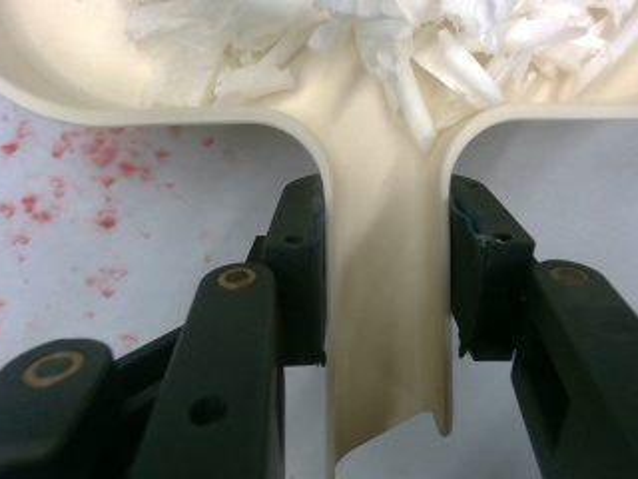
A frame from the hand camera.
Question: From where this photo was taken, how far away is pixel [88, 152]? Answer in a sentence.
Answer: It's about 12.3 cm away.

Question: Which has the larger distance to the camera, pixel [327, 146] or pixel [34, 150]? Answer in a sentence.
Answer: It would be pixel [34, 150].

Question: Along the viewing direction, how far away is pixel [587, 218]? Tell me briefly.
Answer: Looks like 11.5 cm.

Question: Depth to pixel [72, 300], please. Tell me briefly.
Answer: Approximately 13.5 cm.

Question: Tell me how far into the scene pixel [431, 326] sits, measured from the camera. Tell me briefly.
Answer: Estimated at 9.5 cm.

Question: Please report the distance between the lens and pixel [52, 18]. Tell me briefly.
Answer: Maybe 9.8 cm.

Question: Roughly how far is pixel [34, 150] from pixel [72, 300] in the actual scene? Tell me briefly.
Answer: Close to 4.4 cm.

